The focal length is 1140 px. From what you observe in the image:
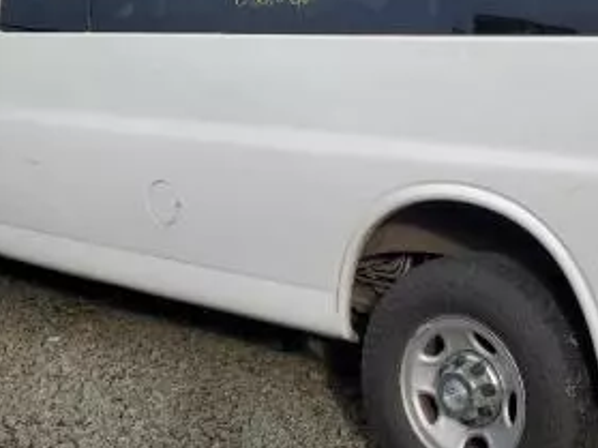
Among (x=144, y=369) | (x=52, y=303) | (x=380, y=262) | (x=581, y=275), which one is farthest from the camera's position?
(x=52, y=303)

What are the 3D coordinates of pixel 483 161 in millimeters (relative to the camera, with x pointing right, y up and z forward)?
(567, 191, 3474)

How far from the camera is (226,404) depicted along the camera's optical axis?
4710mm

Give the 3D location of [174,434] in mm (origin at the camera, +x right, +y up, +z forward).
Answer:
(-465, -793, 4424)

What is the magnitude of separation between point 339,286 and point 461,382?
0.61 meters

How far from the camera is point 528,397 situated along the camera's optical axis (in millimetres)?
3404

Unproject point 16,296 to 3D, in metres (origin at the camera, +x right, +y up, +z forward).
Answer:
(-1.52, -0.39, 6.37)

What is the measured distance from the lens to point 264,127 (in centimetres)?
413

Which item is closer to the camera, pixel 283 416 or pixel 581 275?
pixel 581 275

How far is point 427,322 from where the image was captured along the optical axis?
12.1 feet

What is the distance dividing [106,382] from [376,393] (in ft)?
5.09

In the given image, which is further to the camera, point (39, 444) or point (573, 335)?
point (39, 444)

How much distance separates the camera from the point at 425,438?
375 centimetres

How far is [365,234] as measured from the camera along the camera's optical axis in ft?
12.7

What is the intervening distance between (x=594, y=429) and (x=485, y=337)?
0.43m

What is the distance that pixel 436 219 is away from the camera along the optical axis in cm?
378

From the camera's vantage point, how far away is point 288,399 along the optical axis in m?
4.74

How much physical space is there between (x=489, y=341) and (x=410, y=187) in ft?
1.82

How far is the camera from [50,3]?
5.09 metres

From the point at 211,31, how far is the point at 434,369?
5.04 feet

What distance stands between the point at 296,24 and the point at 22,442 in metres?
1.86

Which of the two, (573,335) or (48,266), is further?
(48,266)

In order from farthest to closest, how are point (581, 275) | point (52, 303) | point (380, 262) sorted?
point (52, 303) > point (380, 262) > point (581, 275)
